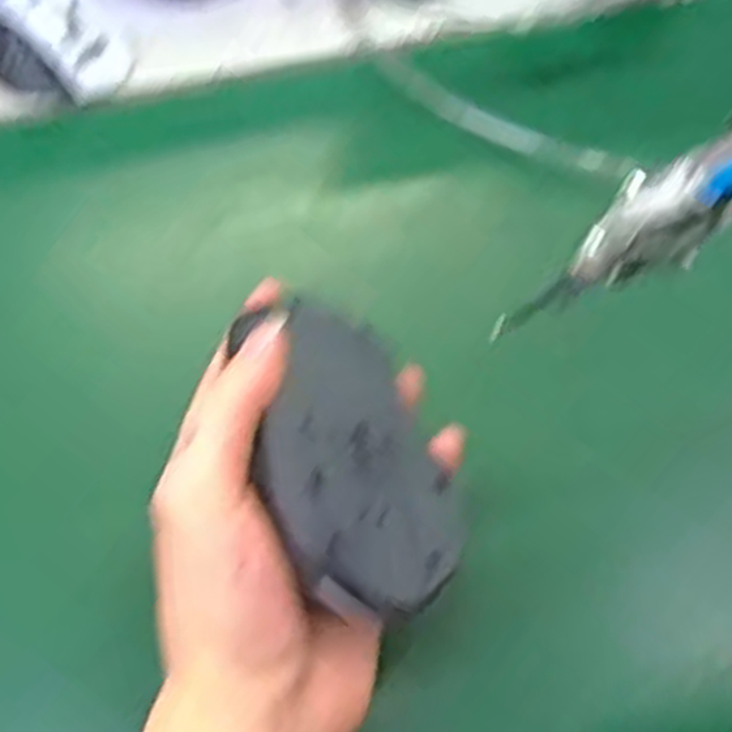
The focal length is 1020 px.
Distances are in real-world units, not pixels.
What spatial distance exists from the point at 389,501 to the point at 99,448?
41.0 cm

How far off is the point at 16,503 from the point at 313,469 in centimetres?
40.9

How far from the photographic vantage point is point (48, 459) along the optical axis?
2.181ft

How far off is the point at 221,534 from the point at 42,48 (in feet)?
1.03

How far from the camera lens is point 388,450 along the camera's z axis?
334mm

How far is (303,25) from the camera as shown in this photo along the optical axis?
0.57 m

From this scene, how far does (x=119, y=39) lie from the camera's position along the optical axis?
51.9 centimetres

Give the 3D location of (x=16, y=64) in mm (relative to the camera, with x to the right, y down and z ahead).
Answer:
(-177, -152, 498)

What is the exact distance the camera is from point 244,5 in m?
0.57

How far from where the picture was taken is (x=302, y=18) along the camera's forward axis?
0.57 metres

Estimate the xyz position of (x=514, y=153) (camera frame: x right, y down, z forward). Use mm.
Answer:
(74, -108, 532)

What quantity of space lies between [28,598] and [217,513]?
412 millimetres

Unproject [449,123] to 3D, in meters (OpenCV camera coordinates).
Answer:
(0.042, -0.126, 0.538)

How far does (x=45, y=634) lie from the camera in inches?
25.00

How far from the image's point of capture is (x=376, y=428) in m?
0.34

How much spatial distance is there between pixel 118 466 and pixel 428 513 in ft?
1.33

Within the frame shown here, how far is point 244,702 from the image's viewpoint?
0.899 feet
